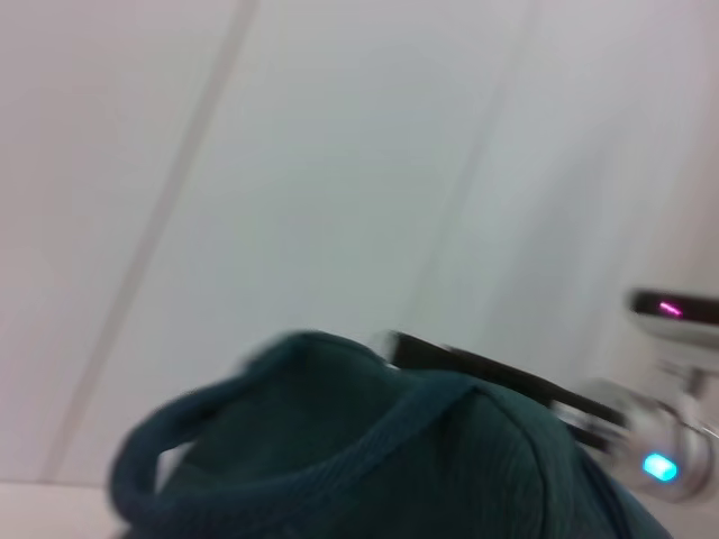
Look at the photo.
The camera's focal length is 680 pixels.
<question>The point at (x=151, y=229) — depth? Roughly is fine. Don't use digits.</question>
<answer>Fifty-one centimetres.</answer>
<question>The point at (x=283, y=276) — depth? Roughly is fine. Don't use digits.</question>
<answer>Sixty-three centimetres.</answer>
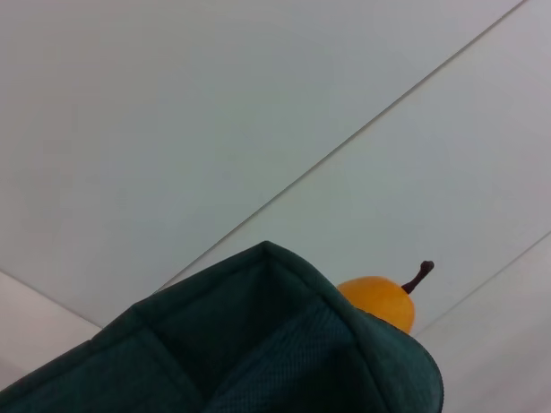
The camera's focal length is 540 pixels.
<question>The point at (x=111, y=288) — depth? Roughly is fine. Don't use digits.</question>
<answer>Forty-six centimetres.</answer>
<question>The point at (x=119, y=248) — depth? Roughly is fine. Don't use digits.</question>
<answer>Forty-four centimetres.</answer>
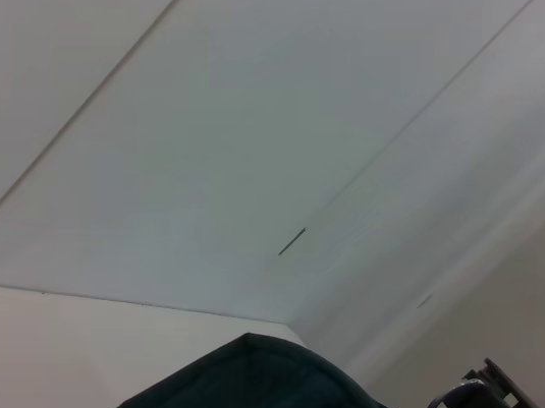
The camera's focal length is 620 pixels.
<question>The point at (x=455, y=107) — depth? Roughly is fine. Don't use digits.</question>
<answer>Seventy-two centimetres.</answer>
<question>The point at (x=61, y=70) — depth? Roughly is fine. Don't use digits.</question>
<answer>Thirty-five centimetres.</answer>
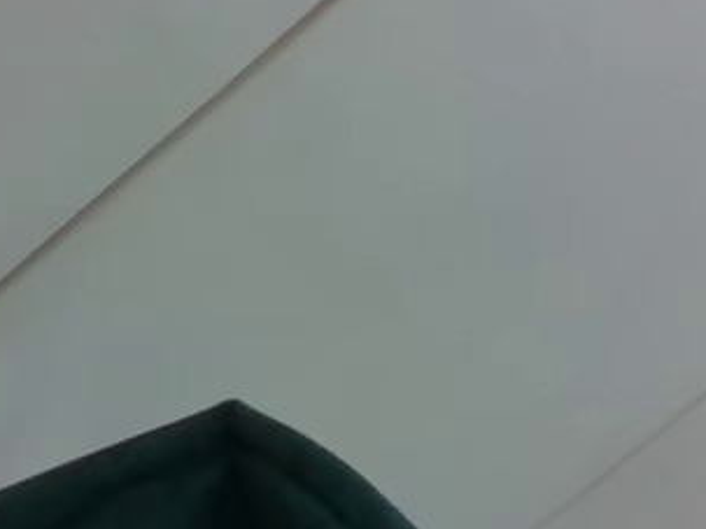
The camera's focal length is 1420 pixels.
<question>The point at (x=8, y=115) — depth? Roughly is fine. Don't use digits.</question>
<answer>Thirty-eight centimetres.</answer>
<question>The point at (x=329, y=24) — depth? Roughly is fine. Don't use digits.</question>
<answer>Forty-two centimetres.</answer>
